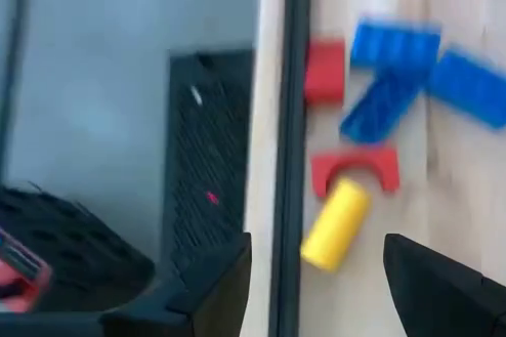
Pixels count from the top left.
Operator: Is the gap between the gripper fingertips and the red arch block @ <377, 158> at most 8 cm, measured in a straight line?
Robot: no
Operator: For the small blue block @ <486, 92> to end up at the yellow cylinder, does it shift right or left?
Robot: left
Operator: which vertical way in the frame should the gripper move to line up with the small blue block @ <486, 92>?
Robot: up
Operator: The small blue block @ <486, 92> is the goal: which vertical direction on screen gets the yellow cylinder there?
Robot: up
